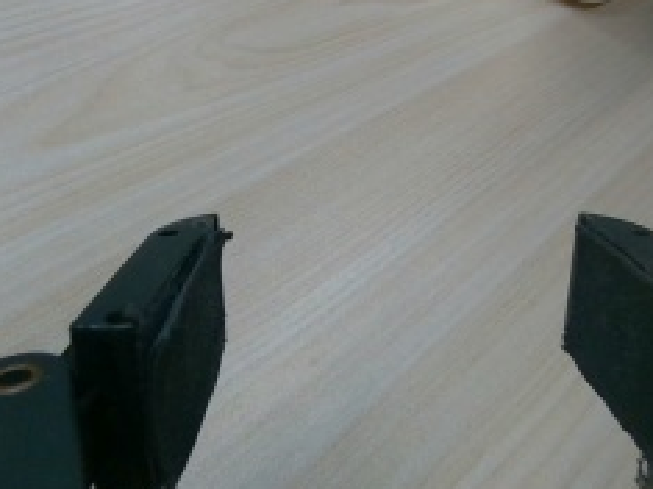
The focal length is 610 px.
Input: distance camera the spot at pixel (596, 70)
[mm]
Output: Around 292 mm
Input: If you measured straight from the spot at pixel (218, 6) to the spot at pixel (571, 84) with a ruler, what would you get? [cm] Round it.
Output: Around 17 cm
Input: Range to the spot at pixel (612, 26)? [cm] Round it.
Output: Around 32 cm
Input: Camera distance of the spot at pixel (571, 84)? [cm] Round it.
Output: Around 28 cm
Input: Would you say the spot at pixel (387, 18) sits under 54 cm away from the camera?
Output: Yes
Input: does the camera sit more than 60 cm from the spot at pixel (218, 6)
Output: No
